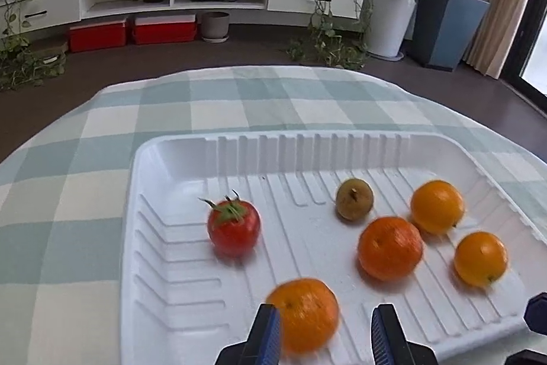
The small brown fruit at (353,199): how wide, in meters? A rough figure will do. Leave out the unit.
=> 0.03
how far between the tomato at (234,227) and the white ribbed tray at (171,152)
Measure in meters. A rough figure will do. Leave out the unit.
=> 0.10
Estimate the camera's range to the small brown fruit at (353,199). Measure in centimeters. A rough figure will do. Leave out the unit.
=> 25
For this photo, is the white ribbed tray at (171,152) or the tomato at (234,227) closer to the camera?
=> tomato
